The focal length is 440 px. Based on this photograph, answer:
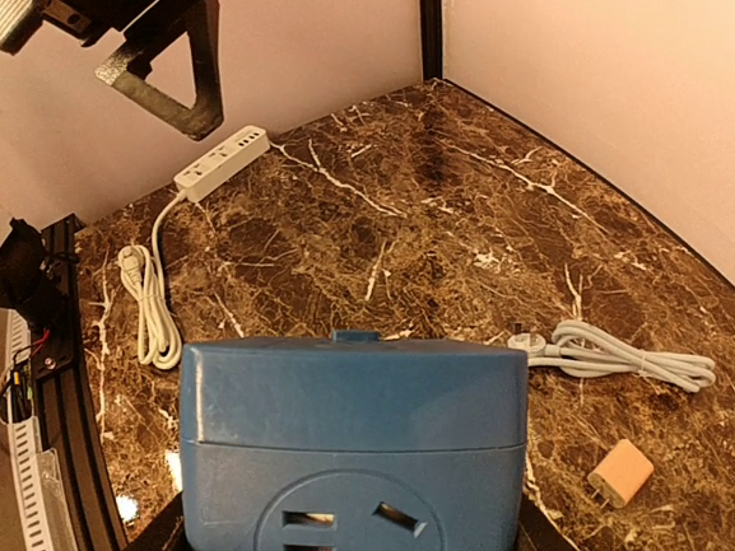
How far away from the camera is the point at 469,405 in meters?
0.065

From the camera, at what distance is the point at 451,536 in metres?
0.063

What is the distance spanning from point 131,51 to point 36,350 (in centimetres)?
44.6

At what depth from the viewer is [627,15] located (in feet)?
1.356

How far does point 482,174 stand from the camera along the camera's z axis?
1.880 ft

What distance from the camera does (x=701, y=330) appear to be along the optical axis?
0.389 metres

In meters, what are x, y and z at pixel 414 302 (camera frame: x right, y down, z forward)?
(0.049, 0.028, 0.451)

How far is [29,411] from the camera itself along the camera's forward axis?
385 mm

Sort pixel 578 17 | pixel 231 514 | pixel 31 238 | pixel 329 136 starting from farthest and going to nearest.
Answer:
pixel 329 136 → pixel 578 17 → pixel 31 238 → pixel 231 514

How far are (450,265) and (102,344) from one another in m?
0.414

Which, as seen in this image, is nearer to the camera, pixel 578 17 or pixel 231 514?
pixel 231 514

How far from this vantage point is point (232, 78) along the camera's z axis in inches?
24.76

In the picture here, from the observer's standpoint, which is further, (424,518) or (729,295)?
(729,295)

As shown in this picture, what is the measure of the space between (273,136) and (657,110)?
577mm

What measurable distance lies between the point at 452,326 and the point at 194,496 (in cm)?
38.4

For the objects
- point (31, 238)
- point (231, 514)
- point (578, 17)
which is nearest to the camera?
point (231, 514)

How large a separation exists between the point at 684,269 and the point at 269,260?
20.14 inches

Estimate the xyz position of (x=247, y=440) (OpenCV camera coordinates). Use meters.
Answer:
(-0.018, 0.026, 0.062)

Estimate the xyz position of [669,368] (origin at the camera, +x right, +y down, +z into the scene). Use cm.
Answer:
(27.9, 8.5, 33.1)

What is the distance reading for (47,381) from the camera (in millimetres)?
413

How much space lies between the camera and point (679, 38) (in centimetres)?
36.9

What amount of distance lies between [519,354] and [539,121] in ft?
2.258

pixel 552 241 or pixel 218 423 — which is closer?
pixel 218 423
